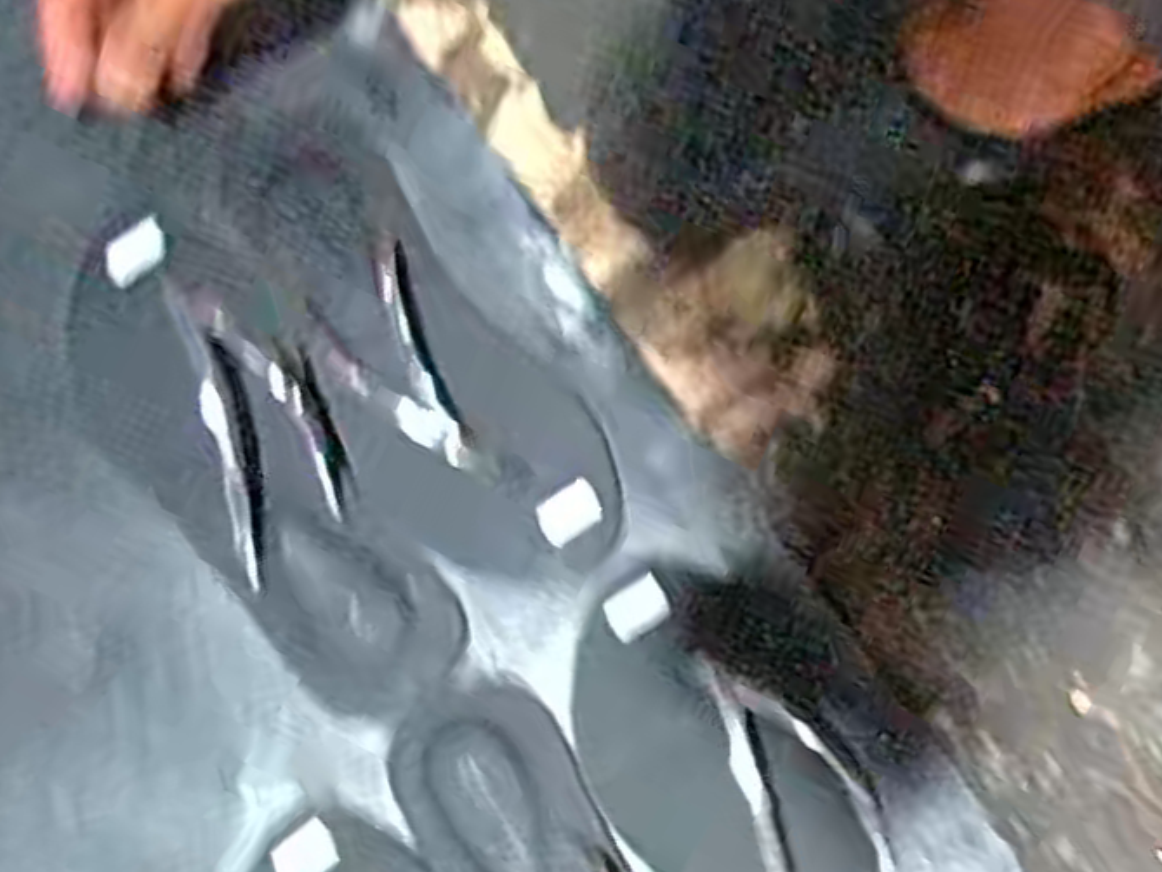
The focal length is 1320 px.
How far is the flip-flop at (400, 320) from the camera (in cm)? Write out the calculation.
Edge pixels: (212, 109), (588, 570)
Physical size ≈ 25.6 cm
Apparent size = sqrt((588 - 212)^2 + (570 - 109)^2) = 595 px
Distance from the camera = focal length * physical size / apparent size = 1320 * 25.6 / 595 = 56.8 cm
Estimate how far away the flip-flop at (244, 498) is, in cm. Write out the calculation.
Edge pixels: (83, 263), (444, 684)
Physical size ≈ 23.1 cm
Apparent size = sqrt((444 - 83)^2 + (684 - 263)^2) = 555 px
Distance from the camera = focal length * physical size / apparent size = 1320 * 23.1 / 555 = 54.9 cm
